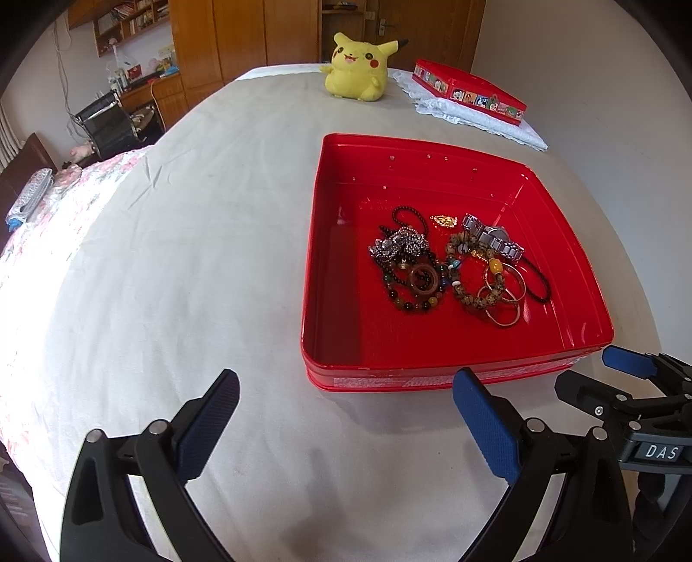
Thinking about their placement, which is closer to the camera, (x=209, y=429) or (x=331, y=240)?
(x=209, y=429)

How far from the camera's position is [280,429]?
0.161 meters

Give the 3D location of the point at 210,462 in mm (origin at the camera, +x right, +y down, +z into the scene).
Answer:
(-96, 119, 142)

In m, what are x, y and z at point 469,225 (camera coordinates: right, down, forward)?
(0.131, -0.073, 0.255)

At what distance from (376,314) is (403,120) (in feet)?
1.300

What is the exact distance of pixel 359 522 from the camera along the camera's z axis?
0.129m

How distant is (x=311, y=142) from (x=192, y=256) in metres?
0.236

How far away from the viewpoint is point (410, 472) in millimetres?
149

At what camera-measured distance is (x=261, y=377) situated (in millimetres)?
179

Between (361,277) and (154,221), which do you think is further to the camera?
(154,221)

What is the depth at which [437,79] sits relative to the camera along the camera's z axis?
435 mm

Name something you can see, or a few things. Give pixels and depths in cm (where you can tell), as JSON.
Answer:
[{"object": "bed", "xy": [172, 259], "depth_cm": 22.6}, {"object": "bookshelf", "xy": [126, 21]}, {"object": "cluttered desk", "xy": [151, 87]}]

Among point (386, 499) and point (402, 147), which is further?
point (402, 147)

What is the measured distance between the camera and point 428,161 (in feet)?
0.843

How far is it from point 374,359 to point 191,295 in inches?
6.53

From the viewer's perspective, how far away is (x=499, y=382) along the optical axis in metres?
0.181

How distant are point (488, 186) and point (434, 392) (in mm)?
253

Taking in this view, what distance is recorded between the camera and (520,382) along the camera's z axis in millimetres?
182
